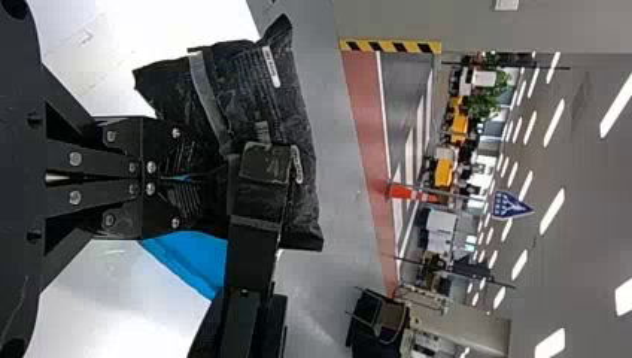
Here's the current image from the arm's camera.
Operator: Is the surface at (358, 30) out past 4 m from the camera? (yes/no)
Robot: No
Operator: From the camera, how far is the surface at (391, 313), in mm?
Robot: 4220
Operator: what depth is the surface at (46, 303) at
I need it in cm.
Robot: 34.9
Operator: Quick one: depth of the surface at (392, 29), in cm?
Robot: 234.7
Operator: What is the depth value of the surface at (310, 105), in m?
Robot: 2.411
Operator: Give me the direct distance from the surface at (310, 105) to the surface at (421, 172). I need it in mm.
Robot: 5948
